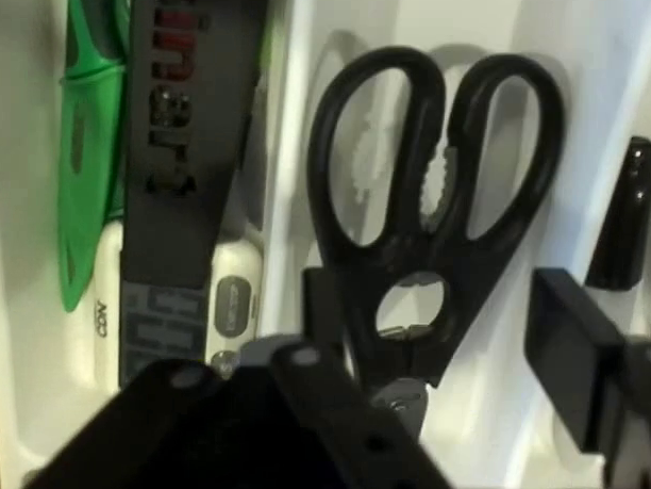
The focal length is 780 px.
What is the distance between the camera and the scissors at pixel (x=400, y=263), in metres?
0.233 metres
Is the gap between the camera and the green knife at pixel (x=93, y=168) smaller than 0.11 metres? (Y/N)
N
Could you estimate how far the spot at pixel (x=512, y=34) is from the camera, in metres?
0.242 metres
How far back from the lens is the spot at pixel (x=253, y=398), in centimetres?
12.3 centimetres
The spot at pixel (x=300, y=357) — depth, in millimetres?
125 millimetres
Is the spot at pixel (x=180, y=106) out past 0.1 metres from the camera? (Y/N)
Y
